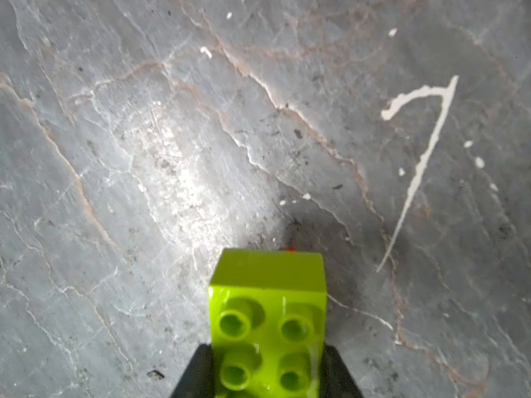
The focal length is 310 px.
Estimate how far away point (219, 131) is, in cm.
11.7
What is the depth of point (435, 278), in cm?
11.6
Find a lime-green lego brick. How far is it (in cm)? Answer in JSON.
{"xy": [268, 296], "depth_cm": 8.2}
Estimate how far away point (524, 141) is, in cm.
10.0
